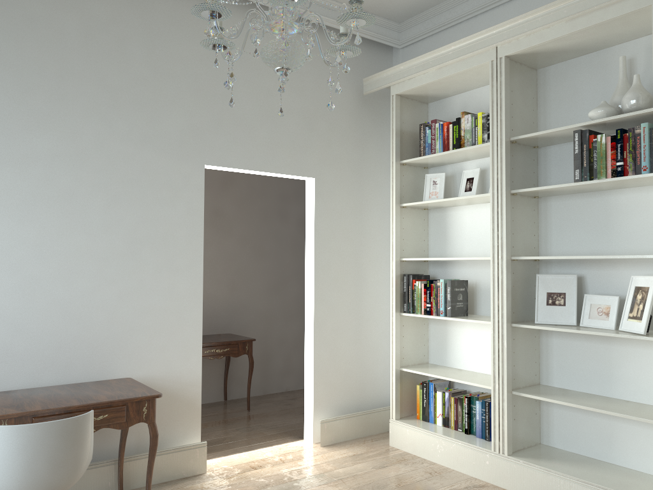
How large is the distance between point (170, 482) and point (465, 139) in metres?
2.95

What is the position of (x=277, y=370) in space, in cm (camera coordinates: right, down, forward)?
(-52, 132, 595)

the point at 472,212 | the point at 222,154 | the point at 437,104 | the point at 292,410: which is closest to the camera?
the point at 222,154

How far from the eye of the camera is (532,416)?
3590 millimetres

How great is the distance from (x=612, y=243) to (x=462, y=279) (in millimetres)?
1140

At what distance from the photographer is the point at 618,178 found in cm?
295

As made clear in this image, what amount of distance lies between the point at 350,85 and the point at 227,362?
288cm

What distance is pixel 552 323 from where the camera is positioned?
337 centimetres

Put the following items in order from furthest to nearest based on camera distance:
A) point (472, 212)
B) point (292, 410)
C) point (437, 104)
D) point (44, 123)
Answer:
point (292, 410), point (437, 104), point (472, 212), point (44, 123)

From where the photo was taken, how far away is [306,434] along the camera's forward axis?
14.1 ft

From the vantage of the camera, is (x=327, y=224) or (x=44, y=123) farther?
(x=327, y=224)

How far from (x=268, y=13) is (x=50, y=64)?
76.7 inches

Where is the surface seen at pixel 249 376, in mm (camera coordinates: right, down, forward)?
(-709, 1206, 5177)

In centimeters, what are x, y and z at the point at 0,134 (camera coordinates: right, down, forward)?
(-177, -60, 308)

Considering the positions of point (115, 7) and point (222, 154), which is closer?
point (115, 7)

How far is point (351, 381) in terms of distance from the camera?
176 inches

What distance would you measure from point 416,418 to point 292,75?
272 cm

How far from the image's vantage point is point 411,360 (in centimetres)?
432

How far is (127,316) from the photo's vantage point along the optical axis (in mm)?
3455

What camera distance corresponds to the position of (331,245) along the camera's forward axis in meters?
4.40

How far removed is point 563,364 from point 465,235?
1138 millimetres

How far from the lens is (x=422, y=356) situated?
4.39 meters

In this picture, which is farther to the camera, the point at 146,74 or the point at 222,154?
the point at 222,154
